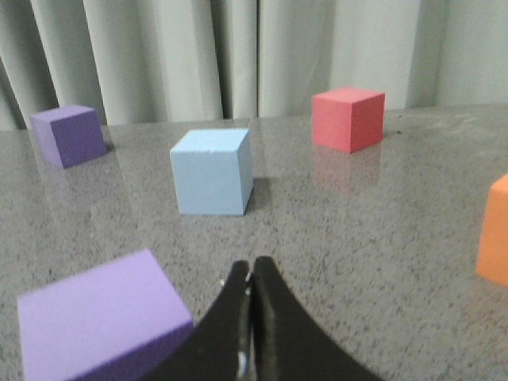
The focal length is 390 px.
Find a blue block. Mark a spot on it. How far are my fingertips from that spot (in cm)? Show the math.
Where the fingertips would meet: at (261, 288), depth ≈ 11.7 cm
Blue block: at (210, 159), depth ≈ 33.1 cm
Ahead = object depth − fingertip depth = 33.1 − 11.7 = 21.4 cm
Right of the fingertips ≈ -3.8 cm
Down from the fingertips ≈ -5.1 cm
Total distance = √(ahead² + right² + down²) = √(21.4² + (-3.8)² + (-5.1)²) = 22.3 cm
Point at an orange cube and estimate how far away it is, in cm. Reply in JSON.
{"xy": [493, 253], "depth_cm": 24.3}
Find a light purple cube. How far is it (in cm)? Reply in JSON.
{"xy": [108, 321], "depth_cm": 15.8}
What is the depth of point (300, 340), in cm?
7.3
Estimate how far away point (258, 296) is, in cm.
9.1
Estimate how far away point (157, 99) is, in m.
0.67
